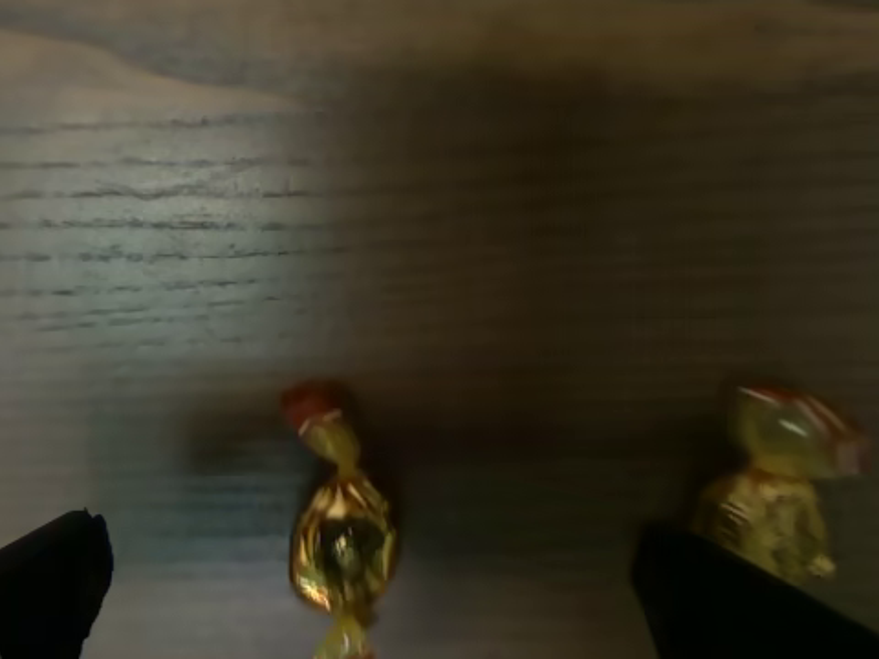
(1) Please report the distance between the lens and the gold foil-wrapped candy at [341, 539]. Roughly is fine.
Solution: It's about 0.11 metres away.
(2) Would the tool's pointing direction hit within 0.03 metres of the gold foil-wrapped candy at [341, 539]? (yes/no)
Solution: yes
